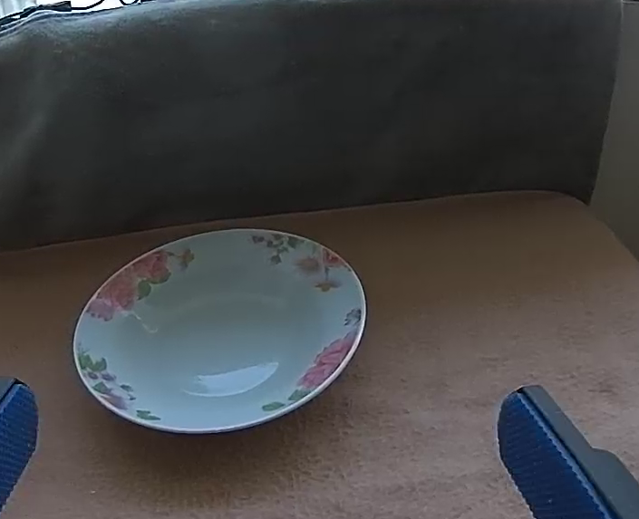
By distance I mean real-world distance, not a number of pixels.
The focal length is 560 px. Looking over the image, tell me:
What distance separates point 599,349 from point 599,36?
236mm

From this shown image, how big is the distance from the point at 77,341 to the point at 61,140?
0.502ft

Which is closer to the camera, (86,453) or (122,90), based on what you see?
(86,453)

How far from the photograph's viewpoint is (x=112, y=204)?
411mm

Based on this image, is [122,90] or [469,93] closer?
[122,90]

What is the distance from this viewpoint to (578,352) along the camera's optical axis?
12.57 inches

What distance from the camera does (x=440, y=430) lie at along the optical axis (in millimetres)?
285

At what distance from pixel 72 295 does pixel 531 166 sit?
383 mm

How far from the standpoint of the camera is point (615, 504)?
2.82 inches

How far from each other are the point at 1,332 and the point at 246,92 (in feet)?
0.834

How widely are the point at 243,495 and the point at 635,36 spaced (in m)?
0.442

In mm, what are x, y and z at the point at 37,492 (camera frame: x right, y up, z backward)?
(-150, -130, -258)

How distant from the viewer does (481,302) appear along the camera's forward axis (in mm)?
364

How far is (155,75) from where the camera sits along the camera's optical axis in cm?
36.0

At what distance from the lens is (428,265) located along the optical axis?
397mm

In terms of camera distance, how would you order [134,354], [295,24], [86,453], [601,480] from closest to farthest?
[601,480], [86,453], [134,354], [295,24]

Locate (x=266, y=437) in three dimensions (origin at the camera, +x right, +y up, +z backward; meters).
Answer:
(-0.027, -0.097, -0.291)

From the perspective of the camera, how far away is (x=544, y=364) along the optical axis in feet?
1.035

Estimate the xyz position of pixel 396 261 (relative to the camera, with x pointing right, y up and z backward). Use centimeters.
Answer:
(5.6, -0.1, -40.3)

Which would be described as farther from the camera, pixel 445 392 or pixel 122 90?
pixel 122 90

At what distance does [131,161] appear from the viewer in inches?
15.42

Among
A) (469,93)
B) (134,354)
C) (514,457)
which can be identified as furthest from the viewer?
(469,93)

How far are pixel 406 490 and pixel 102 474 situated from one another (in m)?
0.159
